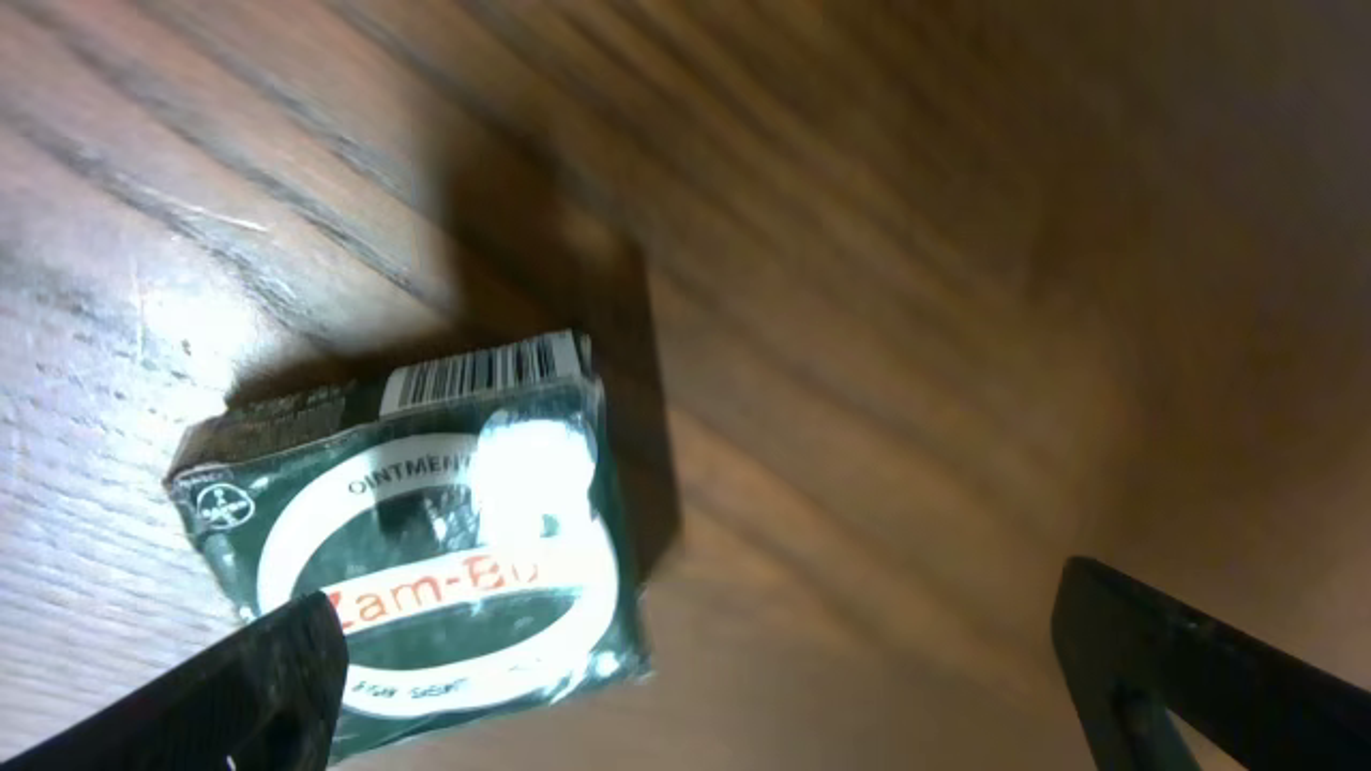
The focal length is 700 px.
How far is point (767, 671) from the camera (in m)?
0.17
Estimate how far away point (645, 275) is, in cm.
12.3
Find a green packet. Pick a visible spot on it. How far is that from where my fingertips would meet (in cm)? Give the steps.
Where the fingertips would meet: pixel (677, 638), depth ≈ 9.5 cm
Green packet: pixel (408, 491), depth ≈ 10.4 cm
Ahead = object depth - fingertip depth = 10.4 - 9.5 = 0.9 cm
Right of the fingertips ≈ -4.1 cm
Down from the fingertips ≈ -1.8 cm
Straight-line distance = √(ahead² + right² + down²) = √(0.9² + (-4.1)² + (-1.8)²) = 4.6 cm
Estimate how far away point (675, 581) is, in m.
0.15
